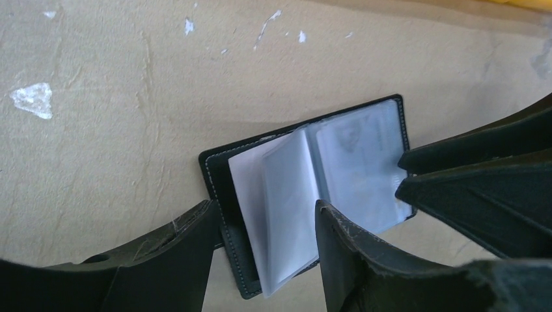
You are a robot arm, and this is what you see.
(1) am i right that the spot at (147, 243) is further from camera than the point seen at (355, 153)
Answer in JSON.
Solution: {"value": false}
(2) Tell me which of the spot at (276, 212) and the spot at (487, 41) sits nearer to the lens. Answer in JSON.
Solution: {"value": "spot at (276, 212)"}
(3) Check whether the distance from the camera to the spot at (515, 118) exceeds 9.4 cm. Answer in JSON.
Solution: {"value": true}
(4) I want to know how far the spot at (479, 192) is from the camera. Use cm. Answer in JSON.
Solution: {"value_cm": 14.3}
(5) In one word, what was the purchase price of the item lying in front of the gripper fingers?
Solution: Indeterminable
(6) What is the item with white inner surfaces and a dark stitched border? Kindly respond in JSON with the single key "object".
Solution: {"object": "an open notebook or similar book-like item"}
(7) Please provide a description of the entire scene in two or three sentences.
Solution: An open, book-like item with a black stitched border and white inner surfaces rests on a worn beige surface marked with pale patches. Black gripper fingers extend into view from the bottom edge, and further dark, pointed shapes enter from the right. Part of a yellow object is visible at the top right corner.
